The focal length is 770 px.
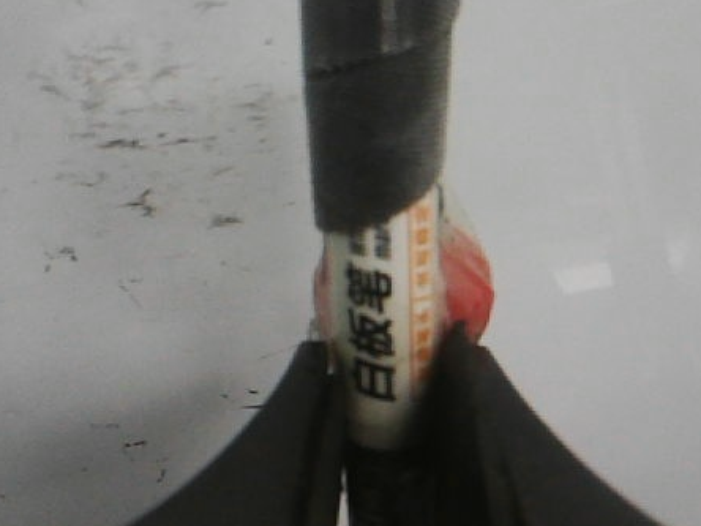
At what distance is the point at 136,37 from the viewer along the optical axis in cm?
17.7

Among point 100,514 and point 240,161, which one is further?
point 100,514

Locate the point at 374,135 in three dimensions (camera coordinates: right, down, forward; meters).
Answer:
(0.003, -0.015, 0.093)

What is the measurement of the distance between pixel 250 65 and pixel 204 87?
0.012m

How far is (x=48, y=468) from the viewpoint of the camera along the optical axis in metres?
0.237

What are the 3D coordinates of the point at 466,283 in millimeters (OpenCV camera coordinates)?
(19, 3, 129)

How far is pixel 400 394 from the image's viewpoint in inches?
4.44

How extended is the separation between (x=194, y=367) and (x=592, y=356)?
0.125 meters

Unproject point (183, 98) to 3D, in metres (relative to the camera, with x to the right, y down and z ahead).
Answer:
(-0.039, -0.039, 0.185)

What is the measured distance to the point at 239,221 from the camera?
0.204 metres

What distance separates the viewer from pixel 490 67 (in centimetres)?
19.4

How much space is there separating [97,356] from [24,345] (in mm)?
18

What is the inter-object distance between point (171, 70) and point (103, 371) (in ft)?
0.294

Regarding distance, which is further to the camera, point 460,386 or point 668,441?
point 668,441

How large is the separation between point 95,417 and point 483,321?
5.51 inches

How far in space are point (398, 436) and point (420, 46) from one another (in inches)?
2.26

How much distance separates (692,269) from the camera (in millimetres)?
235

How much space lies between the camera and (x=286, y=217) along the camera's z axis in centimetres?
20.6

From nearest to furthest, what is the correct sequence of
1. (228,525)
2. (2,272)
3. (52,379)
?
(228,525)
(2,272)
(52,379)

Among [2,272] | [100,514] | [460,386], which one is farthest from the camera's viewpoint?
[100,514]

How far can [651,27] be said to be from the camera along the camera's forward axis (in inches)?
7.59

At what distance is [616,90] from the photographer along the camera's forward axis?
0.659ft

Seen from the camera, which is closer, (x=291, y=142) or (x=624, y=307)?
(x=291, y=142)
